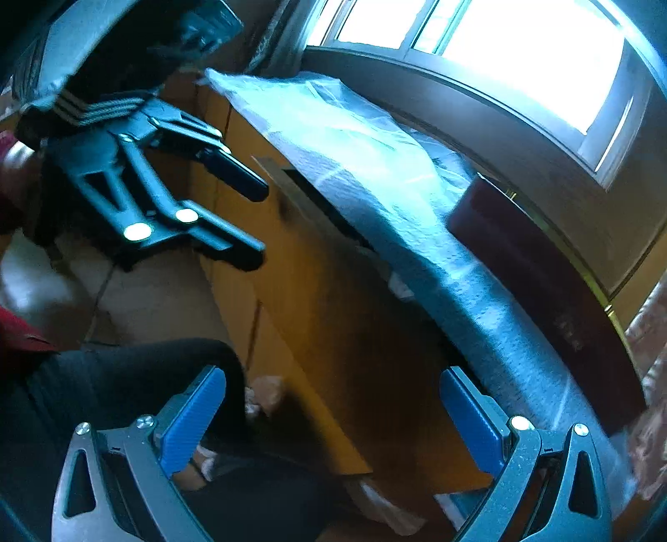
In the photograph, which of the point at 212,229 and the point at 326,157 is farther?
the point at 326,157

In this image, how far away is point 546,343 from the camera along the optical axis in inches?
6.19

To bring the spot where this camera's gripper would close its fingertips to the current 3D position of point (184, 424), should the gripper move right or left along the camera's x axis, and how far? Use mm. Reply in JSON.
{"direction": "left", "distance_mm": 49}

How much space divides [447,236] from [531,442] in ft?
0.553

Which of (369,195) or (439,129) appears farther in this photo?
(439,129)

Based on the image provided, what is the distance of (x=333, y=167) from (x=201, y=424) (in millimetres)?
198

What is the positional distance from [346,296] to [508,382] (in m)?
0.136

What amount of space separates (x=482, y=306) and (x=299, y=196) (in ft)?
0.612

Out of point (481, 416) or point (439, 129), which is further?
point (439, 129)

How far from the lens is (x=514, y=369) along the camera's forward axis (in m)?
0.124

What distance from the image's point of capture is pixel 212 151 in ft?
0.536

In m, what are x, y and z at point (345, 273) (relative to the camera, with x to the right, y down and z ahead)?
(0.008, -0.012, 0.197)

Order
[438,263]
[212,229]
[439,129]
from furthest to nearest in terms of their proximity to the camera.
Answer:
[439,129]
[438,263]
[212,229]

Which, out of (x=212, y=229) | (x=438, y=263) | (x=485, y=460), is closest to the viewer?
(x=485, y=460)

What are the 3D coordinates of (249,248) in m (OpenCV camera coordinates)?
(-0.046, -0.022, 0.132)

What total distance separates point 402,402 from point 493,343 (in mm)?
86

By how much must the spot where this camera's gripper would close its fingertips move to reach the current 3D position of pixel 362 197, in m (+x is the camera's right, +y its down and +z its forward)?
(0.020, -0.104, 0.053)

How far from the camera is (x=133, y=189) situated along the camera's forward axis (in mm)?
89

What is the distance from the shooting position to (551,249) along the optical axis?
0.472ft

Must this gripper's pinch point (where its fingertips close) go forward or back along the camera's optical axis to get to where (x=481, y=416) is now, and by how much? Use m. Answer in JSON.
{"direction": "back", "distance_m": 0.058}

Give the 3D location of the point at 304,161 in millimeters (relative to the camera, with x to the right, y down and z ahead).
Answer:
(-27, -114, 210)

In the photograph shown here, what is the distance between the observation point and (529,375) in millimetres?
125

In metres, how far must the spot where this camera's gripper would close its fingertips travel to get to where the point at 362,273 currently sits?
0.078

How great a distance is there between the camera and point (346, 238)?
20.5cm

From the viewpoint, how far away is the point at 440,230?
19.2 centimetres

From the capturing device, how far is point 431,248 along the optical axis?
0.169 metres
